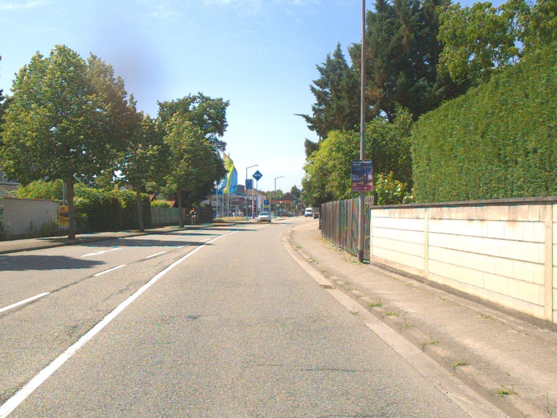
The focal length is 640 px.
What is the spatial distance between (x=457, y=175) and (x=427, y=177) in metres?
2.24

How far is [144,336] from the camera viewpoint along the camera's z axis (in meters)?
7.78

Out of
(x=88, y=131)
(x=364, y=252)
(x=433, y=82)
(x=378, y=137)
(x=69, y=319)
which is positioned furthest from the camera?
(x=433, y=82)

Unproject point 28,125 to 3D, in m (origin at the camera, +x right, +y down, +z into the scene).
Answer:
(-10.98, -3.51, 27.79)

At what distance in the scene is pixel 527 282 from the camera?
8.68 m

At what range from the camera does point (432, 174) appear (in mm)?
15495

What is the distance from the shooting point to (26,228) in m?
32.6

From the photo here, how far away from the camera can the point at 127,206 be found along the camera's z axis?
47.0 meters

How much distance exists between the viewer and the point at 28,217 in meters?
32.8

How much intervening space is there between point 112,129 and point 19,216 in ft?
22.9

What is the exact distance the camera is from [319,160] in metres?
34.2

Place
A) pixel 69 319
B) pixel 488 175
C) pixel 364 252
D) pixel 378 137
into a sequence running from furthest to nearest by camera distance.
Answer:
pixel 378 137
pixel 364 252
pixel 488 175
pixel 69 319

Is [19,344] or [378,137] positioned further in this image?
[378,137]

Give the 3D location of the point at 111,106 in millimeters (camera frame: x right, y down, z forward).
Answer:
(-7482, -4374, 28573)

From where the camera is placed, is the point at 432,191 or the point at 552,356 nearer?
the point at 552,356

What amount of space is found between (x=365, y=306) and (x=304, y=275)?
5.17 metres

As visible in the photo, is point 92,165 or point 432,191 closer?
point 432,191

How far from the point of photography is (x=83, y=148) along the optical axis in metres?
33.2

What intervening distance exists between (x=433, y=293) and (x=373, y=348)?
4.26m

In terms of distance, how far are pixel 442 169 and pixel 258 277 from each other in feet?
15.7

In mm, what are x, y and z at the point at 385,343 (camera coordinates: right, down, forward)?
(1272, 1525, 7724)

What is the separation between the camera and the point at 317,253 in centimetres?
2353

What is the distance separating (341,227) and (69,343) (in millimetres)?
19507
